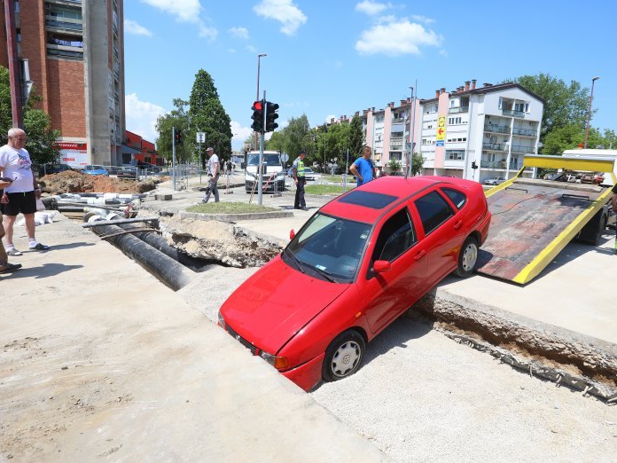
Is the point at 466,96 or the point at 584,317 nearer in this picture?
the point at 584,317

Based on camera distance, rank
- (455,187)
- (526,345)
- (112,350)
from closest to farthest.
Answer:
(112,350) < (526,345) < (455,187)

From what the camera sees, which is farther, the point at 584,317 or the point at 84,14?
the point at 84,14

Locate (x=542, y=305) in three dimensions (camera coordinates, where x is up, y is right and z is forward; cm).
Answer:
(-84, 267, 458)

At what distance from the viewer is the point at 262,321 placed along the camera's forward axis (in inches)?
148

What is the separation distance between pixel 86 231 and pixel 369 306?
23.9ft

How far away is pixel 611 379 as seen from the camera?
11.7 ft

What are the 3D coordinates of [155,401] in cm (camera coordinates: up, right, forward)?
(-112, -100, 263)

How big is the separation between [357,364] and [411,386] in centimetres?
56

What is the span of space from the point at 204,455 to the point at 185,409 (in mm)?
460

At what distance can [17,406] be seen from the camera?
2587 mm

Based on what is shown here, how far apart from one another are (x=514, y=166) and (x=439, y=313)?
6669 cm

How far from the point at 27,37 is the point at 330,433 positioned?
54659mm

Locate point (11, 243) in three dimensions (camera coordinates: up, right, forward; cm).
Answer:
(-19, -459, 619)

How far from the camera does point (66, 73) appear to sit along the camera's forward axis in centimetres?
4447

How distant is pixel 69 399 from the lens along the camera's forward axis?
268cm

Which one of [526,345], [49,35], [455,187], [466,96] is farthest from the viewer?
[466,96]

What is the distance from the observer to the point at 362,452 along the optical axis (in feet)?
6.96

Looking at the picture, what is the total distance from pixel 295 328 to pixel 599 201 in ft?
21.1

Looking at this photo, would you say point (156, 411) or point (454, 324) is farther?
point (454, 324)

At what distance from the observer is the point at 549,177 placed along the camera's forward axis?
404 inches

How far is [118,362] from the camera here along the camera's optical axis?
3.18 metres

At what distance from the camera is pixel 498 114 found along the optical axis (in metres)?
58.1
